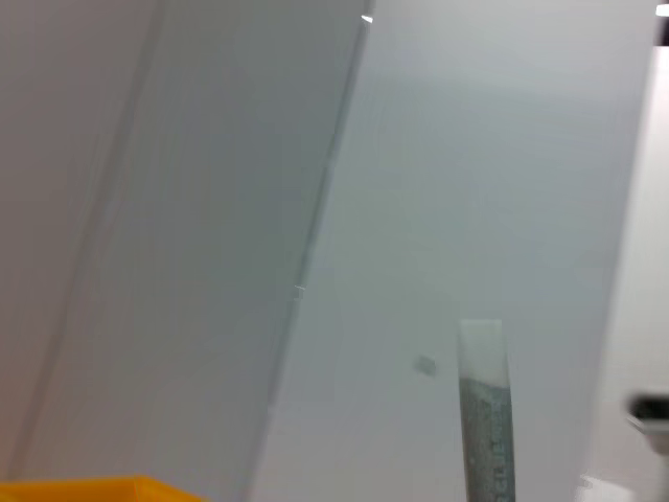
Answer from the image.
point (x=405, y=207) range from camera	88.3 cm
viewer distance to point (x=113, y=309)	55.0 cm
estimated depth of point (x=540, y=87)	85.6 cm
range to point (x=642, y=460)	243.5 cm
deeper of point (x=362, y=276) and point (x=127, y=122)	point (x=362, y=276)
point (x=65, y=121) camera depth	47.7 cm
